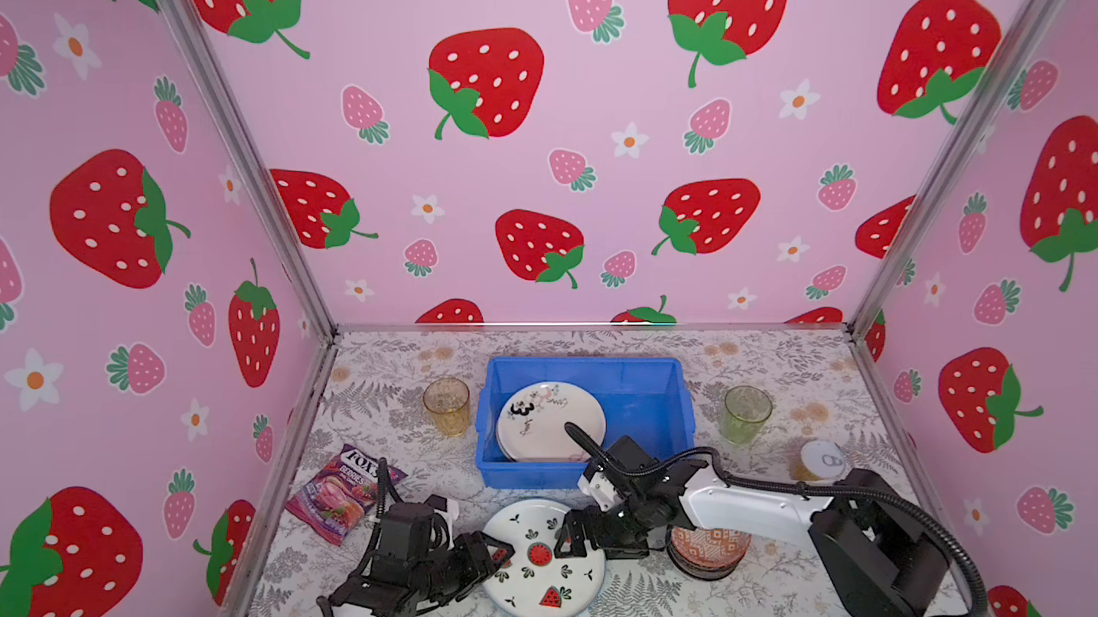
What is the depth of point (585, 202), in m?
1.045
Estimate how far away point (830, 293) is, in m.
1.219
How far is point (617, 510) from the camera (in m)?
0.792
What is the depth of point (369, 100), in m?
0.901
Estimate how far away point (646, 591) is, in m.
0.877
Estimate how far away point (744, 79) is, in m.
0.880
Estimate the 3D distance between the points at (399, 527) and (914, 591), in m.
0.539
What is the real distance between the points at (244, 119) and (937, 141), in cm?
116.2
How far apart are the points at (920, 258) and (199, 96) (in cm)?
128.3
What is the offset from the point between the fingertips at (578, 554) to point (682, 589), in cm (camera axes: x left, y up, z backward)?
-16.4, -5.5, -0.3
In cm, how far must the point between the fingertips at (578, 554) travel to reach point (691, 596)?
18.7
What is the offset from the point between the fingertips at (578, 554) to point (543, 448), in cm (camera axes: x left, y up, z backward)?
5.9, 15.3, -11.5
